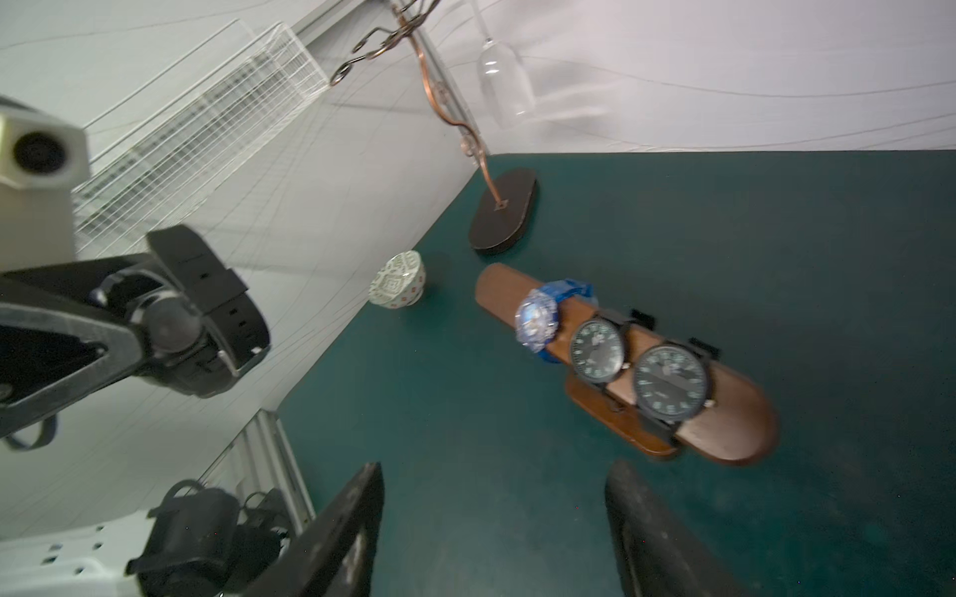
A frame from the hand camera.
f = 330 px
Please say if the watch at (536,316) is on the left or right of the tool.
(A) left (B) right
B
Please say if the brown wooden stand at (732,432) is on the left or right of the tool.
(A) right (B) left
A
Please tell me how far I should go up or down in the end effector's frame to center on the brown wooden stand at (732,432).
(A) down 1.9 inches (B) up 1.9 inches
A
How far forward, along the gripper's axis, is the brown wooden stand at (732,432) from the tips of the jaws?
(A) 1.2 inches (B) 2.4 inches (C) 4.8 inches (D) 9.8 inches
B
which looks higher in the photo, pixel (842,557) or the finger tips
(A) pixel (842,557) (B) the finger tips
B
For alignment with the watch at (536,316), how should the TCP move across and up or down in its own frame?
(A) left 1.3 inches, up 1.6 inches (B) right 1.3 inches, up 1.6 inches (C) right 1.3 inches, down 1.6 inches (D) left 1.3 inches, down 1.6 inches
C
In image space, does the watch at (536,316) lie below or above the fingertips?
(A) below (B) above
B
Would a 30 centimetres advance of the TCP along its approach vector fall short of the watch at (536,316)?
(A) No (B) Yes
A
